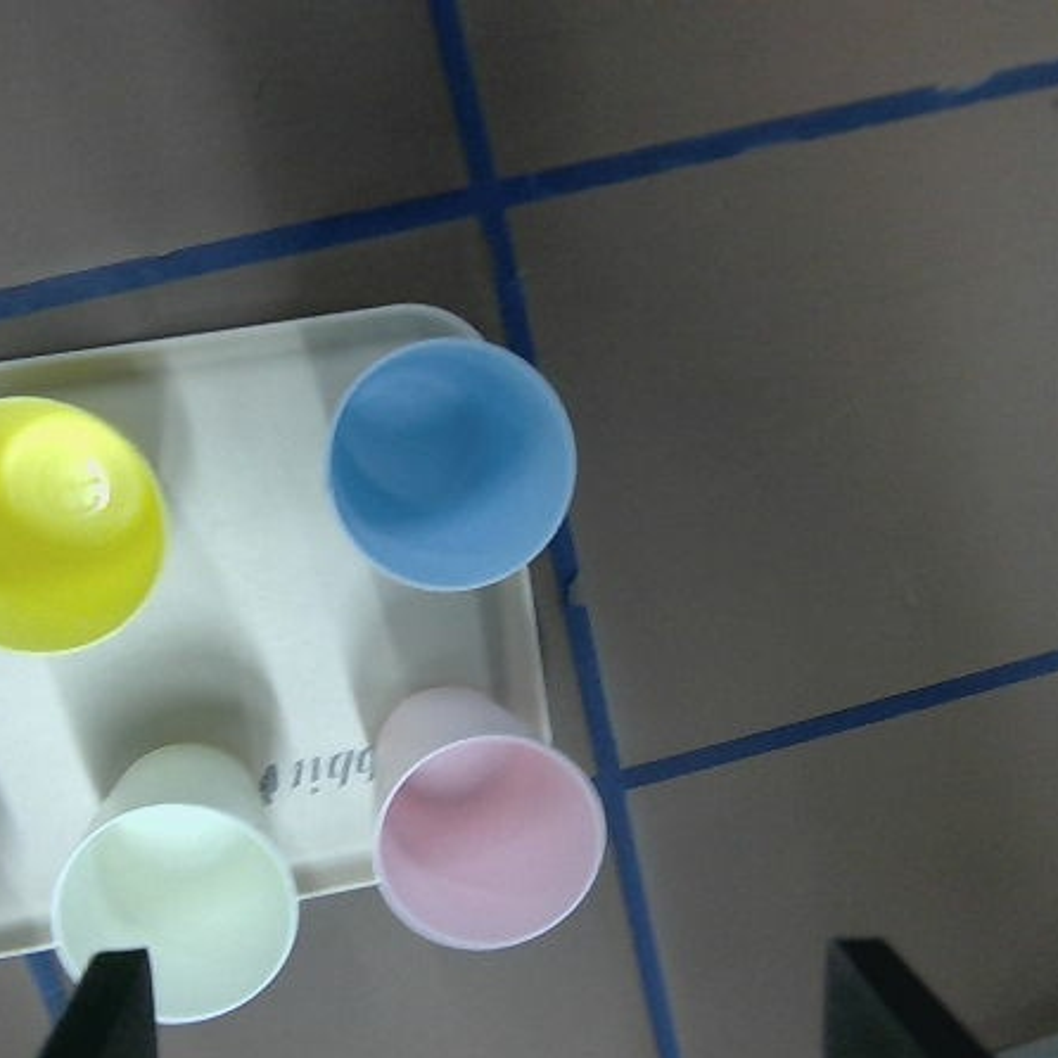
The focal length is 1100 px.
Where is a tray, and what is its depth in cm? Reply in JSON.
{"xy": [273, 646], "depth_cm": 41.6}
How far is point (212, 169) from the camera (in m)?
0.381
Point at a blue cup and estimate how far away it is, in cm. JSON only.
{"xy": [451, 449], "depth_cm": 38.9}
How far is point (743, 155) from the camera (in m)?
0.408
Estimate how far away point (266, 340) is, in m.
0.391
